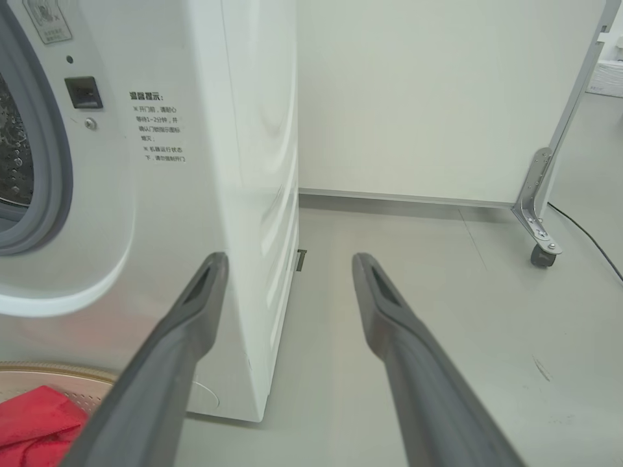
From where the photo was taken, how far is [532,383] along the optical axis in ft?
1.715

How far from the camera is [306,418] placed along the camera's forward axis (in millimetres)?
451

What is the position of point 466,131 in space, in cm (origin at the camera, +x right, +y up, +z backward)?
(34.1, 22.5, -75.7)

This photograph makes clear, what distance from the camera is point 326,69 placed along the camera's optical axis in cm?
70.4

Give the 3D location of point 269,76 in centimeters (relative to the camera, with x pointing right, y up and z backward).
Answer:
(-4.6, 16.8, -34.8)

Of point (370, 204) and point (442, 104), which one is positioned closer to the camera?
point (442, 104)

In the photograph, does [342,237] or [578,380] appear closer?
[578,380]

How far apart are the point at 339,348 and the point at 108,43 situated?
0.522 metres

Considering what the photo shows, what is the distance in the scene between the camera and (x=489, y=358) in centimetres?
55.9

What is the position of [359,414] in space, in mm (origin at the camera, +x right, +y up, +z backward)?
(72, -269, -462)

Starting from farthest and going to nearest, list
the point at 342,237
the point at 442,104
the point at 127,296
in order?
the point at 342,237, the point at 442,104, the point at 127,296

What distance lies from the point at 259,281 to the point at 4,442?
1.069 ft

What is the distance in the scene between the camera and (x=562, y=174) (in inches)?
47.04

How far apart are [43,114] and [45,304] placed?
220 millimetres

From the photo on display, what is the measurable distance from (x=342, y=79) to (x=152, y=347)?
74.7 cm

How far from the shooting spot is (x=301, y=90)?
0.735 m

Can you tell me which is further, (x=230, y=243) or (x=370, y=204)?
(x=370, y=204)

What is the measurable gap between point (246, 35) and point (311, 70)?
50.1 cm

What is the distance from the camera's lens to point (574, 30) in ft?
2.045

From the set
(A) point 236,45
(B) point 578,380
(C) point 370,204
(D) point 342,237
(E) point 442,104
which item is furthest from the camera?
(C) point 370,204

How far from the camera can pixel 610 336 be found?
608mm

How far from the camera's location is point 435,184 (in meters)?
0.838

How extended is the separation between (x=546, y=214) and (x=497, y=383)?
651mm
